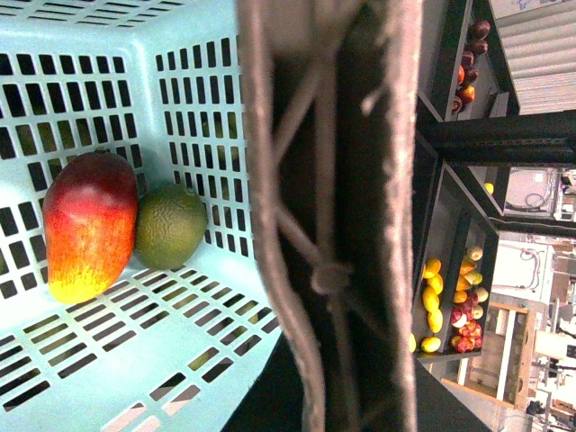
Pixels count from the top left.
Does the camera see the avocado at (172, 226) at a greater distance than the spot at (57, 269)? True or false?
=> true
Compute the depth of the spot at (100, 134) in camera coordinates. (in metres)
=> roughly 0.284 metres
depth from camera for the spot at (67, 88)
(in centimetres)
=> roughly 25.8 centimetres
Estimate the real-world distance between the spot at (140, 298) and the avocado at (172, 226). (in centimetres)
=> roughly 8.0 centimetres
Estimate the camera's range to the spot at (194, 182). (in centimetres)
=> roughly 30.8 centimetres
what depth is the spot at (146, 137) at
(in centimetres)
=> roughly 31.2 centimetres
